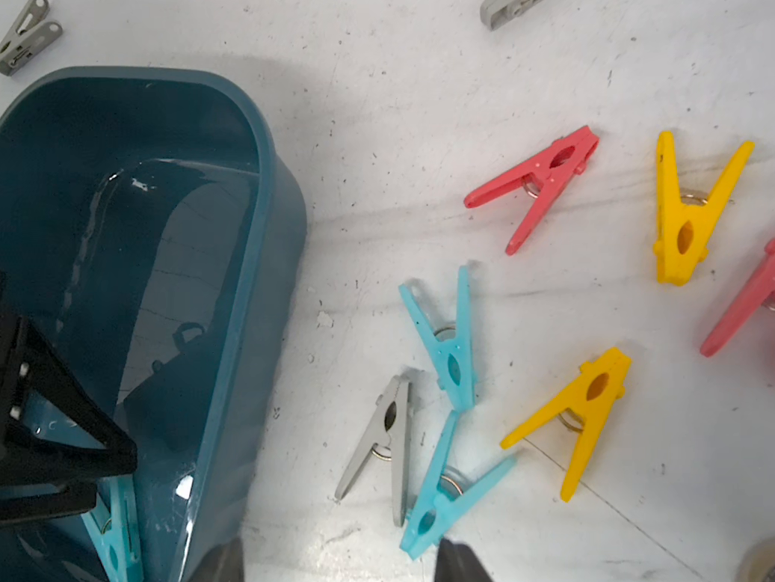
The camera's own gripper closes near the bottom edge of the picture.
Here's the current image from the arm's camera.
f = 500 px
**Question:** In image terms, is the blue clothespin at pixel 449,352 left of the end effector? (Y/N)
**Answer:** N

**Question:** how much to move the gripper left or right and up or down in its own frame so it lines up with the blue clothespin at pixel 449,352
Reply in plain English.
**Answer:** It's 4 cm right and 3 cm down in the gripper's frame.

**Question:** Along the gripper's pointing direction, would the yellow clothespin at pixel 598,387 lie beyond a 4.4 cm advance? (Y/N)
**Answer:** Y

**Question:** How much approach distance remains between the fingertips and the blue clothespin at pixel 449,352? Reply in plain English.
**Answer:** The blue clothespin at pixel 449,352: 11 cm.

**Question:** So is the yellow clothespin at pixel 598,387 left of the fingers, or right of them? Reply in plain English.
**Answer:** Right for the yellow clothespin at pixel 598,387.

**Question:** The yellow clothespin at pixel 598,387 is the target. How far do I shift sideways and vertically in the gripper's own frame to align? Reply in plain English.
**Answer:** It's 10 cm right and 3 cm down.

